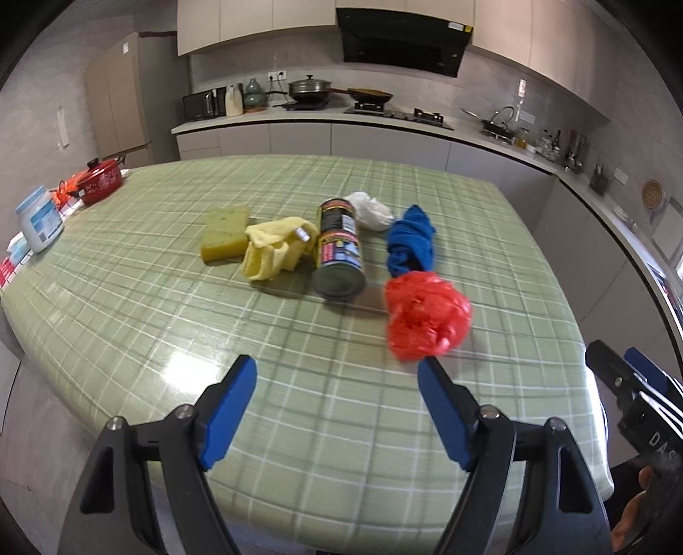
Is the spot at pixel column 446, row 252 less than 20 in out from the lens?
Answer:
yep
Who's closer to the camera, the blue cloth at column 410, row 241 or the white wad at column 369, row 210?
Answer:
The blue cloth is the nearer one.
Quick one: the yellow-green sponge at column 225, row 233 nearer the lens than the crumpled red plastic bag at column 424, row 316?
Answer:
nope
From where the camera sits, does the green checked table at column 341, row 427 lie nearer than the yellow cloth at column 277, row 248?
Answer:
yep
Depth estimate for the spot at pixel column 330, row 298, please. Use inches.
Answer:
10 in, roughly.
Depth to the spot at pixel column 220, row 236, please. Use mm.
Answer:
Roughly 298 mm.
